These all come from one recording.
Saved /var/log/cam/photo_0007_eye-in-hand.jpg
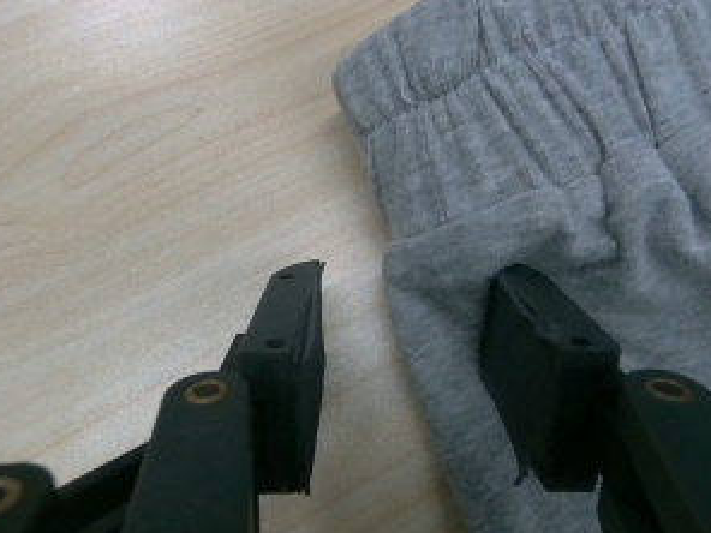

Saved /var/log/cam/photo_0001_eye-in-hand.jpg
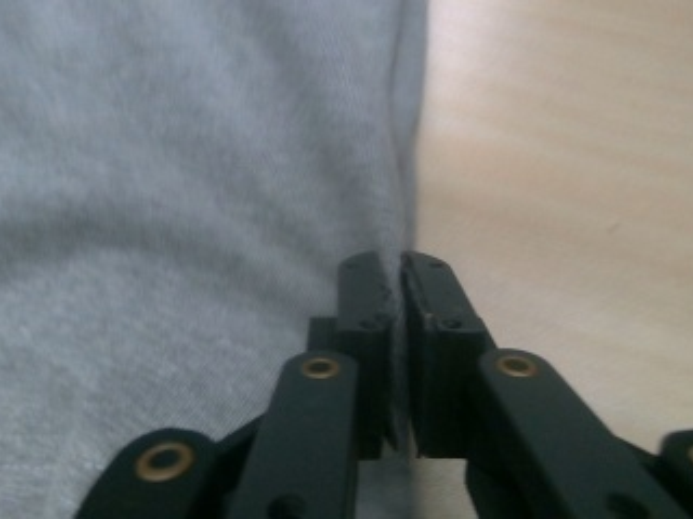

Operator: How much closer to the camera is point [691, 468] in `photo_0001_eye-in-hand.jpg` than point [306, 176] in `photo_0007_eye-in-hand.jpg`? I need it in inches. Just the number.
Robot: 2.9
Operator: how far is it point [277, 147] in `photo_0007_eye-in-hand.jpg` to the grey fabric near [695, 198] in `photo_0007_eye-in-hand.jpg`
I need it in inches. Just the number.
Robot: 3.6
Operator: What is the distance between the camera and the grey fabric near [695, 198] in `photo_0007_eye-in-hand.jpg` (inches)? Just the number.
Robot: 3.6
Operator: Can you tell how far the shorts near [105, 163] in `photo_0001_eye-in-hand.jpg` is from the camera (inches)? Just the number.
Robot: 5.4
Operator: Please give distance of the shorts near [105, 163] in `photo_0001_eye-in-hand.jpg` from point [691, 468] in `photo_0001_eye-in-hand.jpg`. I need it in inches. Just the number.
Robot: 5.8
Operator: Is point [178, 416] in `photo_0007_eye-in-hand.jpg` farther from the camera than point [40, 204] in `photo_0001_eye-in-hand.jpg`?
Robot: no
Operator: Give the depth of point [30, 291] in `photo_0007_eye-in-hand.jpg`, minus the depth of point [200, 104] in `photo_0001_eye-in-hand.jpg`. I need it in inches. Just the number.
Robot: -1.1
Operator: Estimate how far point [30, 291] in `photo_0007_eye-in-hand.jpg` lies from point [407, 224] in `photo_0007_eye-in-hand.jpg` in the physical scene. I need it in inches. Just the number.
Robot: 3.5
